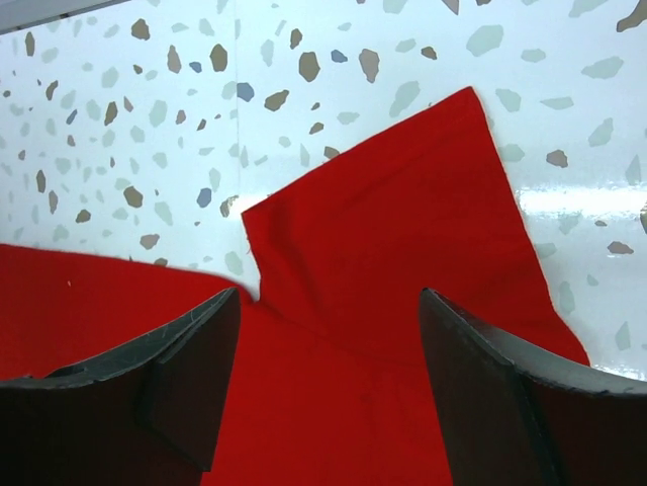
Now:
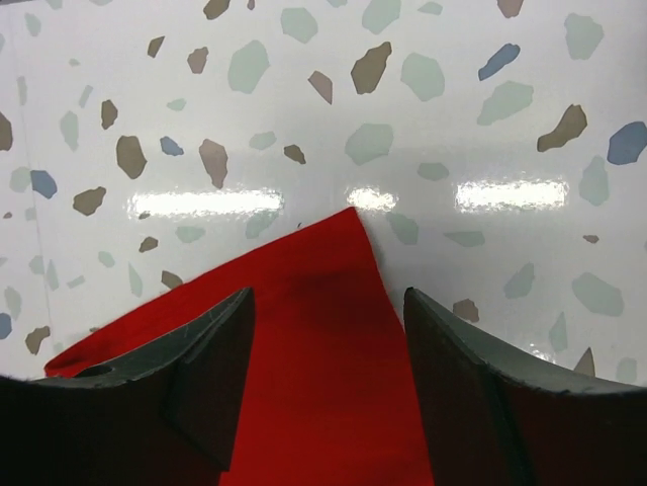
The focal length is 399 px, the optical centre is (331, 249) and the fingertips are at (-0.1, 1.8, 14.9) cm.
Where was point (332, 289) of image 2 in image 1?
[453, 149]
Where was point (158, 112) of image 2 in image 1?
[330, 33]
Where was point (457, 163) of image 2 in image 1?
[552, 47]
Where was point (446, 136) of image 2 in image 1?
[544, 28]
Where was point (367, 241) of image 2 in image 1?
[481, 110]
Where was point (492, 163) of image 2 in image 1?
[580, 45]
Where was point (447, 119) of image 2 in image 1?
[545, 16]
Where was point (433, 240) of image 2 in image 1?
[531, 107]
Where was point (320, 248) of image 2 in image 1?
[445, 119]
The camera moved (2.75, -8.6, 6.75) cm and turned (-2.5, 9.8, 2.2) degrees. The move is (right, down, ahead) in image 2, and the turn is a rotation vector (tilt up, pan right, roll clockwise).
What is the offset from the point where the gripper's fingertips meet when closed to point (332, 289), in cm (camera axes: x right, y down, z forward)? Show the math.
Same point in image 1: (453, 149)
Lens distortion: small
Corrected for the turn = (453, 149) rotated by (2.5, -9.8, -2.2) degrees = (378, 131)
Disparity in y = 131 - 289 = -158 px
Pixels from centre = 131 - 249 = -118 px
Depth = (focal length · move down - pixels from centre · move ahead) / disparity = (399 · (-8.6) - (-118) · 6.75) / (-158) = (-3431.4 - (-796.5)) / (-158) = -2634.9 / (-158) = 16.7 cm
Right of the camera = (x - centre x) · depth / focal length = (332 - 331) · 16.7 / 399 = 0.0 cm
Down from the camera = (y - centre y) · depth / focal length = (289 - 249) · 16.7 / 399 = 1.7 cm
From the fingertips = (right, down, depth) - fingertips = (0.0, 1.7, 16.7) - (-0.1, 1.8, 14.9) = (0.1, -0.1, 1.8) cm
Between the fingers? maybe
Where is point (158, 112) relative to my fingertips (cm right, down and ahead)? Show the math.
Same point in image 1: (330, 33)
Lens distortion: small
Corrected for the turn = (330, 33) rotated by (2.5, -9.8, -2.2) degrees = (251, 7)
Disparity in y = 7 - 112 = -105 px
Pixels from centre = 7 - 249 = -242 px
Depth = (focal length · move down - pixels from centre · move ahead) / disparity = (399 · (-8.6) - (-242) · 6.75) / (-105) = (-3431.4 - (-1633.5)) / (-105) = -1797.9 / (-105) = 17.1 cm
Right of the camera = (x - centre x) · depth / focal length = (158 - 331) · 17.1 / 399 = -7.4 cm
Down from the camera = (y - centre y) · depth / focal length = (112 - 249) · 17.1 / 399 = -5.9 cm
From the fingertips = (right, down, depth) - fingertips = (-7.4, -5.9, 17.1) - (-0.1, 1.8, 14.9) = (-7.3, -7.7, 2.2) cm
Between the fingers? no
